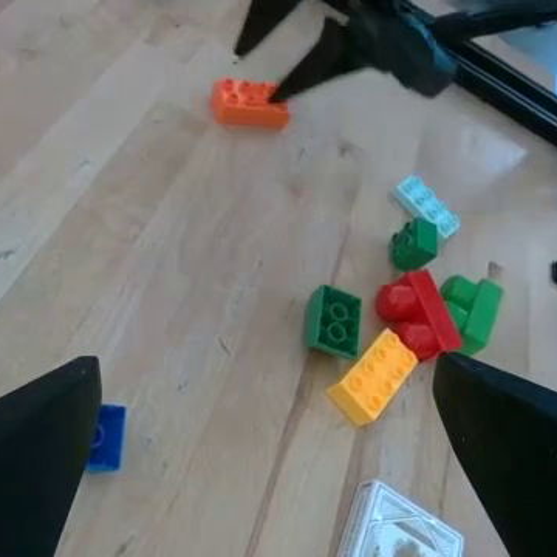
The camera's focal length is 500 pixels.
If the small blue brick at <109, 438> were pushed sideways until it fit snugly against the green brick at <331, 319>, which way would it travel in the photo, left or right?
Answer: Right
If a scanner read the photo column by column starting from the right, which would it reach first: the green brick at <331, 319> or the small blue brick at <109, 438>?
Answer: The green brick
